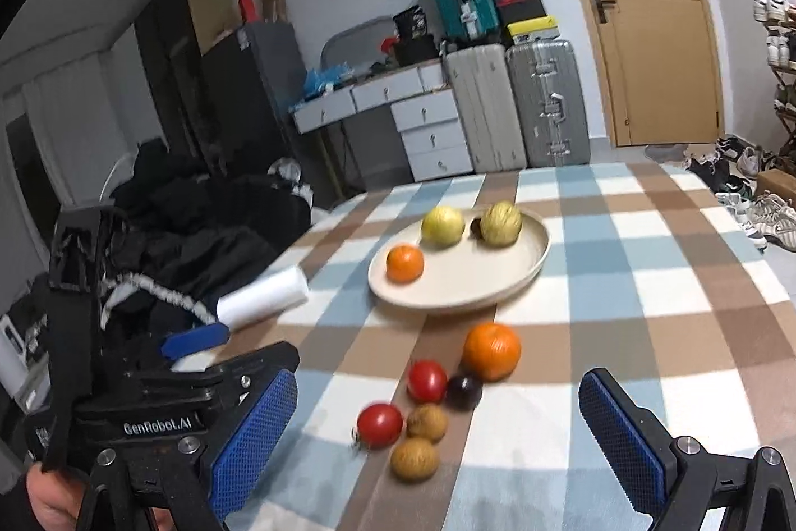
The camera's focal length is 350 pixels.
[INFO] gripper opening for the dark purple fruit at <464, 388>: 24 mm
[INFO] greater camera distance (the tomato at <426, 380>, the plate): the plate
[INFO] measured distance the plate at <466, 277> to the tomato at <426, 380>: 150 mm
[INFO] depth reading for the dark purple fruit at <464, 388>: 218 mm
